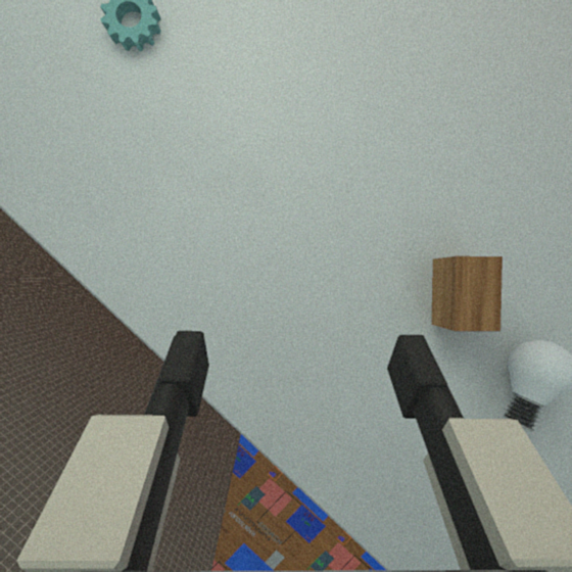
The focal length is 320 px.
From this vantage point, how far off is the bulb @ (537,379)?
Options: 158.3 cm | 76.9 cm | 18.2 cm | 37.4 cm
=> 18.2 cm
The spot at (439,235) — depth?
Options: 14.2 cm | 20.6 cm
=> 20.6 cm
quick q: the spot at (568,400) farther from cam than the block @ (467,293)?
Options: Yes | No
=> Yes
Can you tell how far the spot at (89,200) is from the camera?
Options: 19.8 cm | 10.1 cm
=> 19.8 cm
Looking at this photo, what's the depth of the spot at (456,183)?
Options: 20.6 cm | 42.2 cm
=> 20.6 cm
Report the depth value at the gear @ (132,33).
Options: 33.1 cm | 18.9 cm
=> 18.9 cm
